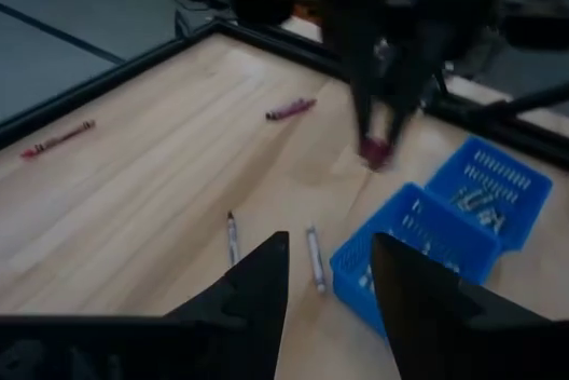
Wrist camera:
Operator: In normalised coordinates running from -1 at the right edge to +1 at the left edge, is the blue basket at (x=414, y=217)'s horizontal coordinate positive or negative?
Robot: Negative.
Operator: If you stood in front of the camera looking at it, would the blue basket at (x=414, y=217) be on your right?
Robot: No.
